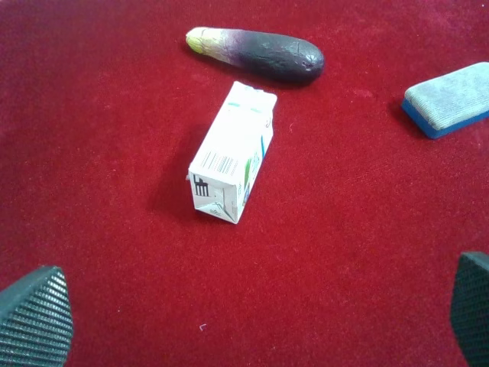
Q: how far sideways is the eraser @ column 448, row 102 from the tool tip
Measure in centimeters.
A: The off-center distance of the eraser @ column 448, row 102 from the gripper centerline is 20.0 centimetres to the right.
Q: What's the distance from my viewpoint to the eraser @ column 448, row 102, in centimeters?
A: The eraser @ column 448, row 102 is at a depth of 46.4 centimetres.
